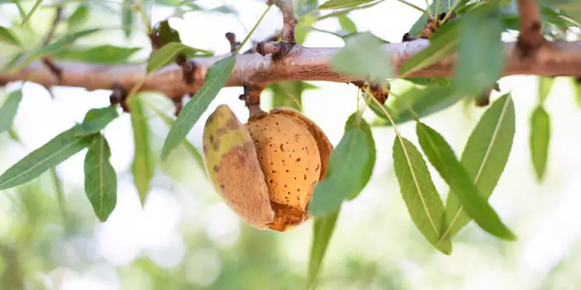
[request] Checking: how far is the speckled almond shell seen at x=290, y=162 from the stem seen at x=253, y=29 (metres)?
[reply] roughly 0.041 metres
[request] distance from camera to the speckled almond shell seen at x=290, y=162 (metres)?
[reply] roughly 0.262 metres
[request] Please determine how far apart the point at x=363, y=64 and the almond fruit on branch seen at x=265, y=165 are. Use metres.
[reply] roughly 0.074 metres
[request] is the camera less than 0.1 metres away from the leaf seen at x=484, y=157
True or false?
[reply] false
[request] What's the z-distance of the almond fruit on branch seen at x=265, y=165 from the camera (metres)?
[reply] roughly 0.262 metres
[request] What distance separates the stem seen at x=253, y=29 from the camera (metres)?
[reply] roughly 0.255 metres
